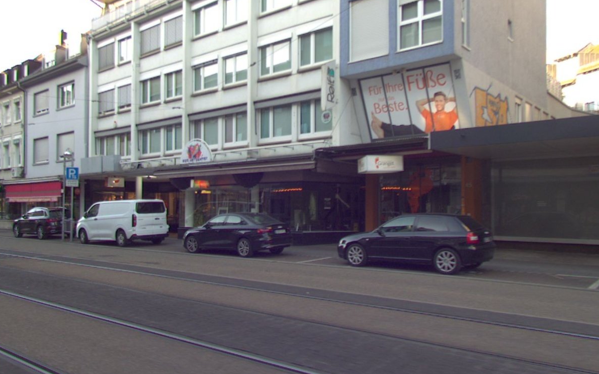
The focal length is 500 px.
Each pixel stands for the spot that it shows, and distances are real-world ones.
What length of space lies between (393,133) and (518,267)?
7.63 m

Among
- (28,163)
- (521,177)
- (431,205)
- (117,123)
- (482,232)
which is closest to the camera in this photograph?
(482,232)

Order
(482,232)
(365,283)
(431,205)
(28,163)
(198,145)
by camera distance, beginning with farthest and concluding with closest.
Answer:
(28,163)
(431,205)
(198,145)
(482,232)
(365,283)

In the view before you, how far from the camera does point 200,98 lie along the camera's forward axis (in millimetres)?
24447

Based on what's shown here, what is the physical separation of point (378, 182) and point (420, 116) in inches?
127

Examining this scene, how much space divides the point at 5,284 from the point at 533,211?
1577cm

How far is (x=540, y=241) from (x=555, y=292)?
26.9 feet

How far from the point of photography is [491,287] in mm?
10072

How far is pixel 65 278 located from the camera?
1007cm

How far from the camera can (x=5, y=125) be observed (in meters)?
38.2

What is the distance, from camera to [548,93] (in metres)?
26.3

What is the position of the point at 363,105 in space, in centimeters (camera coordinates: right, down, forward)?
(247, -307, 1978)

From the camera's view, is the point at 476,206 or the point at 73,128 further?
the point at 73,128

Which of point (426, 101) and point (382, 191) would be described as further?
point (382, 191)

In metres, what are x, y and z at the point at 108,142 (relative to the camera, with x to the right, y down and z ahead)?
(-11.57, -2.65, 29.82)

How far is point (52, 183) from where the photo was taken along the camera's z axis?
103 ft

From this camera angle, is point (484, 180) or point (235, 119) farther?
point (235, 119)

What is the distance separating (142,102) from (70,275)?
62.1 feet

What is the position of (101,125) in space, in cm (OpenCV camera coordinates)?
(-1208, -363, 3004)

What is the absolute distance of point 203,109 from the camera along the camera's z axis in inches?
959

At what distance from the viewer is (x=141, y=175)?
25513 millimetres

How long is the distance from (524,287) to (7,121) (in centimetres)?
3954

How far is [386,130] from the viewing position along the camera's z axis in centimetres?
1963
